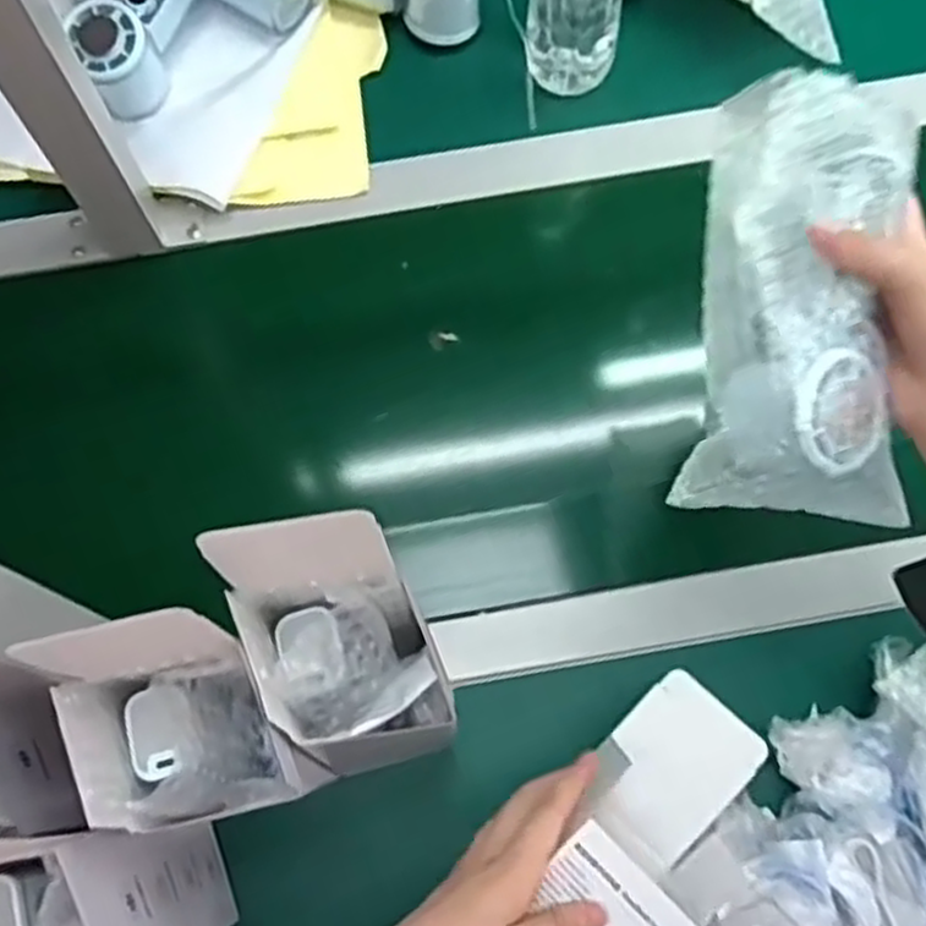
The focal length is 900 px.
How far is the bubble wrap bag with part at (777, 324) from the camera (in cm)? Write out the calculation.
Edge pixels: (829, 71), (788, 513)
Actual span ≈ 20.6 cm
Span in pixels = √((829 − 788)² + (513 − 71)²) = 444 px
Depth = focal length × actual span / span in pixels = 900 × 20.6 / 444 = 41.8 cm
